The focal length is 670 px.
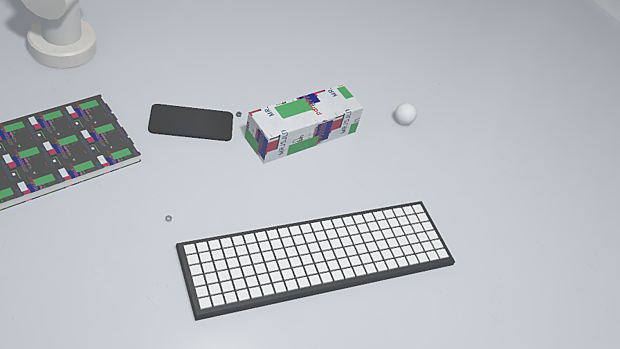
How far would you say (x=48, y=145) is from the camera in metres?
1.09

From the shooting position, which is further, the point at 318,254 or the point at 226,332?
the point at 318,254

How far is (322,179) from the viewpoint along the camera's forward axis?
1.18 m

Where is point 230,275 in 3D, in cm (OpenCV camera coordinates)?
(-11.9, 15.2, 99.6)

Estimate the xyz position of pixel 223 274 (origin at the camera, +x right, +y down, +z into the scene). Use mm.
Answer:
(-128, 149, 992)

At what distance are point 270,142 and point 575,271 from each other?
56.9 cm

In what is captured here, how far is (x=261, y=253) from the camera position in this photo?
1033 millimetres

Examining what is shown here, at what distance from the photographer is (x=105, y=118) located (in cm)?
115.3

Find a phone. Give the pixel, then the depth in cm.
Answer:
[190, 122], 119.6 cm

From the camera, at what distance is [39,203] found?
103.4 centimetres

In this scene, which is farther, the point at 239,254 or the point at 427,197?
the point at 427,197

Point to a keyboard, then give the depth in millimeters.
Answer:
(308, 258), 1040 millimeters

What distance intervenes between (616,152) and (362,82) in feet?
1.79

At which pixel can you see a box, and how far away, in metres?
[302,122], 1.168 metres

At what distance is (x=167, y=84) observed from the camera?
4.140 feet

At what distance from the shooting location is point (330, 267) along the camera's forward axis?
1036 mm

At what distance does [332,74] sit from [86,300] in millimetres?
682

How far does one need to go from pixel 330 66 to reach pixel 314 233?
44.6 centimetres

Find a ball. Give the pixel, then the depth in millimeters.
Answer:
(405, 113), 1282 millimeters

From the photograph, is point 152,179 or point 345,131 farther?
point 345,131

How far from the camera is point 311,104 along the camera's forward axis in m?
1.20
